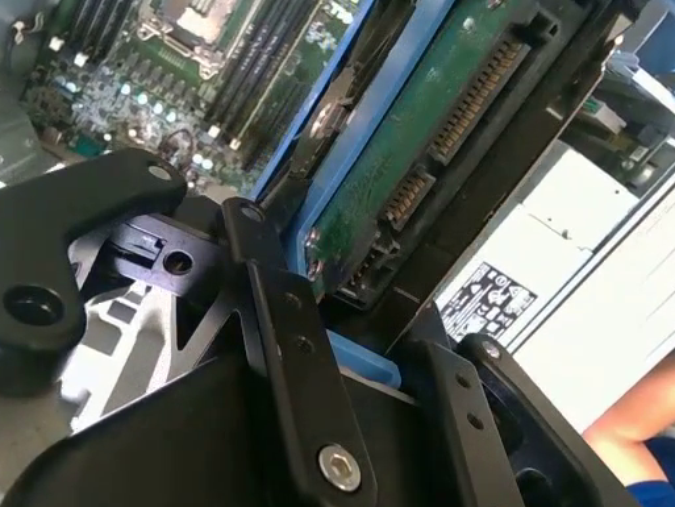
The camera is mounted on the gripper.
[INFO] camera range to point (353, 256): 11.6 centimetres
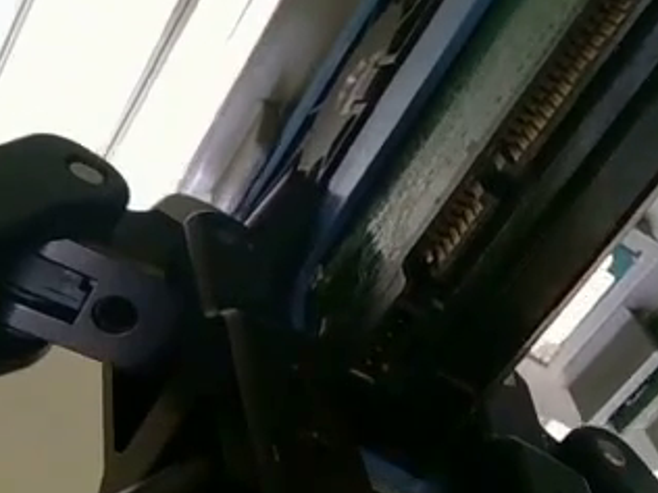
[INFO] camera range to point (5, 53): 24.0 centimetres
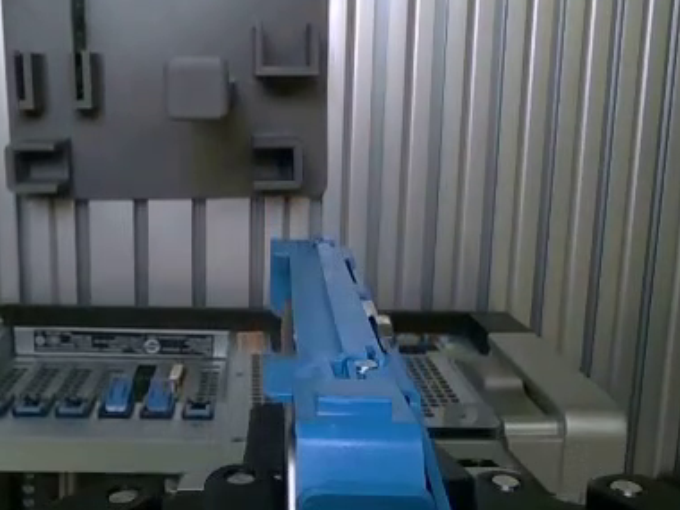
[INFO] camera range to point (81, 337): 45.6 centimetres
